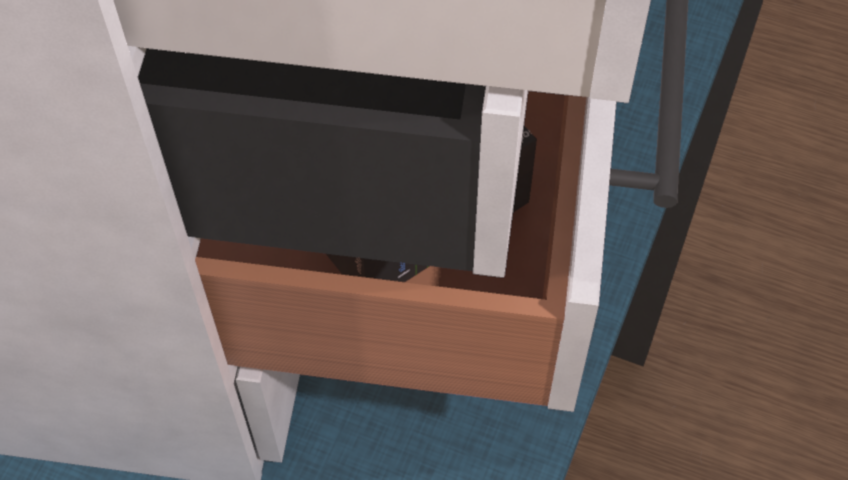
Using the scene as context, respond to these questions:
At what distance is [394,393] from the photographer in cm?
77.2

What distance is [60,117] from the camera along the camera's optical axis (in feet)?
1.452

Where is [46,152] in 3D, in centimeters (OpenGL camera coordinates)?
(-13.1, 3.0, -46.3)

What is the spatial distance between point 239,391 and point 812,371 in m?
1.213

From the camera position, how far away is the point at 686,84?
2.892ft

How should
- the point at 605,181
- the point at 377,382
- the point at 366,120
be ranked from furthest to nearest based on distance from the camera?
the point at 377,382 → the point at 605,181 → the point at 366,120

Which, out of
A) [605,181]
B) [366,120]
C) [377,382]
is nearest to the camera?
[366,120]

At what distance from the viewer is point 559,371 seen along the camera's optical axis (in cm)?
58.8

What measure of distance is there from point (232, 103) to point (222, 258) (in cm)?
21.9

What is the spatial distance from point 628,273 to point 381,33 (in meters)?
0.436

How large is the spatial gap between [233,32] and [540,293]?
28.0 centimetres

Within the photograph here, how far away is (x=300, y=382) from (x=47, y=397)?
15.9 centimetres

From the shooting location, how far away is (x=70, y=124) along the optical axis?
445 mm

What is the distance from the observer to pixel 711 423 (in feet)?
5.516

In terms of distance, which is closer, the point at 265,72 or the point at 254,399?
the point at 265,72

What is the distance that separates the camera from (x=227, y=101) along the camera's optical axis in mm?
456

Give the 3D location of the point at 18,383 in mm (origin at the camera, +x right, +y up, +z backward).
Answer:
(-199, -70, -656)

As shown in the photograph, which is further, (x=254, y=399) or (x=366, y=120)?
(x=254, y=399)

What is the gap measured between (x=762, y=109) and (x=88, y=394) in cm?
144.8

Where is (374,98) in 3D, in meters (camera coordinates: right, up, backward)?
(-0.021, 0.060, -0.563)

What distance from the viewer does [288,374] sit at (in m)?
0.727

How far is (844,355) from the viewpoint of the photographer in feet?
5.668

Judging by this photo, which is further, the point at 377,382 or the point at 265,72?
the point at 377,382
